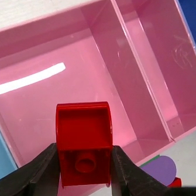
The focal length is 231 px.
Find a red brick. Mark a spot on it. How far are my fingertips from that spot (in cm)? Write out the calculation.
Where the fingertips would meet: at (85, 150), depth ≈ 14.9 cm
Red brick: at (84, 143), depth ≈ 13.5 cm
Forward = object depth - fingertip depth = 13.5 - 14.9 = -1.4 cm
Right of the fingertips ≈ 0.0 cm
Down from the fingertips ≈ -0.6 cm
Total distance = sqrt(forward^2 + right^2 + down^2) = sqrt((-1.4)^2 + 0.0^2 + (-0.6)^2) = 1.5 cm
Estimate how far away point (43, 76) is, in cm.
27.3
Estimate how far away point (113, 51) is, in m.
0.266
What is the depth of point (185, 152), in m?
0.335
